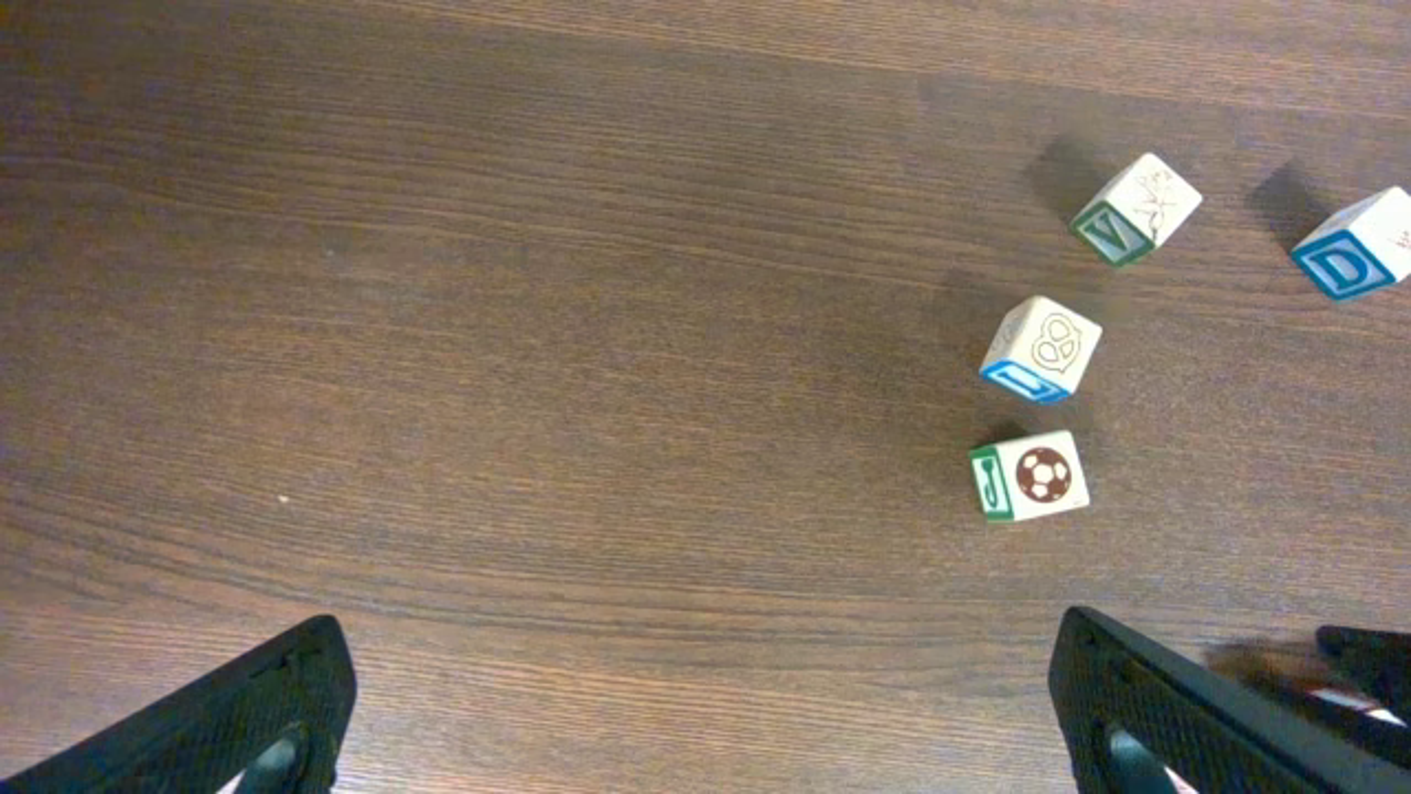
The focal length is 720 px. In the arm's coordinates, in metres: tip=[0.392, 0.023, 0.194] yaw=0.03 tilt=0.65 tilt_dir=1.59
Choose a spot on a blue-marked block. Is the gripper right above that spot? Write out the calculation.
Blue-marked block: at (1334, 256)
Where the gripper would land: (699, 577)
Offset right in the image ≈ 0.272 m
Offset up in the image ≈ 0.138 m
Image right, in the arm's axes = (cos(yaw), sin(yaw)) = (cos(0.03), sin(0.03)) = (1.000, 0.030)
Image up, in the arm's axes = (-sin(yaw), cos(yaw)) = (-0.030, 1.000)
Move = offset right · image right + offset up · image up = 0.272 · (1.000, 0.030) + 0.138 · (-0.030, 1.000) = (0.268, 0.146) m
Target = tip + move = (0.392, 0.023) + (0.268, 0.146) = (0.660, 0.169) m
Distance to move = √(0.268² + 0.146²) = 0.305 m
Lined up (within 0.02 m)? 0.305 ≥ 0.02, so no
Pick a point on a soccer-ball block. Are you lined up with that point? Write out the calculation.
Soccer-ball block: at (1030, 484)
Where the gripper would land: (699, 577)
Offset right in the image ≈ 0.126 m
Offset up in the image ≈ 0.038 m
Image right, in the arm's axes = (cos(yaw), sin(yaw)) = (cos(0.03), sin(0.03)) = (1.000, 0.030)
Image up, in the arm's axes = (-sin(yaw), cos(yaw)) = (-0.030, 1.000)
Move = offset right · image right + offset up · image up = 0.126 · (1.000, 0.030) + 0.038 · (-0.030, 1.000) = (0.125, 0.042) m
Target = tip + move = (0.392, 0.023) + (0.125, 0.042) = (0.517, 0.065) m
Distance to move = √(0.125² + 0.042²) = 0.132 m
Lined up (within 0.02 m)? 0.132 ≥ 0.02, so no
